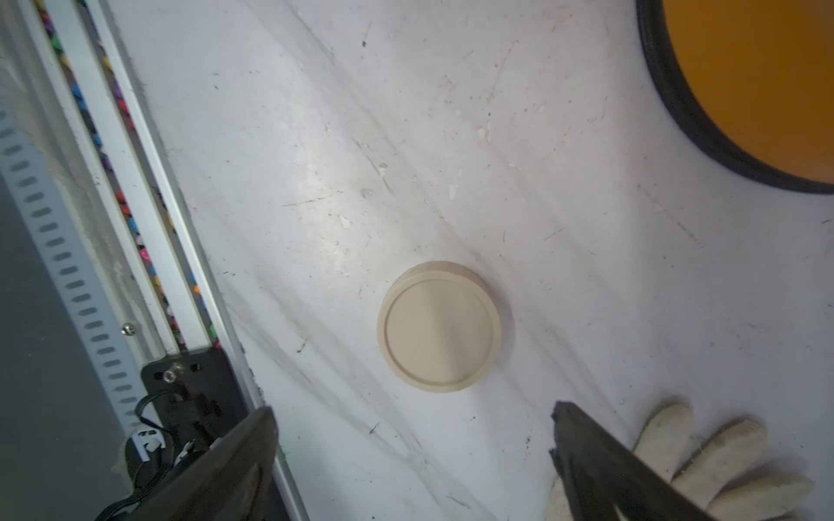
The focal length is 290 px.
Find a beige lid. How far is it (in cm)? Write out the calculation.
Position in the image: (438, 326)
Endpoints: (409, 270), (467, 386)
Apparent size = sqrt((467 - 409)^2 + (386 - 270)^2) = 130 px
True size ≈ 8.1 cm
Distance = focal length * true size / apparent size = 290 * 8.1 / 130 = 18.1 cm
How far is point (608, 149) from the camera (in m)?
0.172
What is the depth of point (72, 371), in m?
0.249
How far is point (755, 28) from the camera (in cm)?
14.2
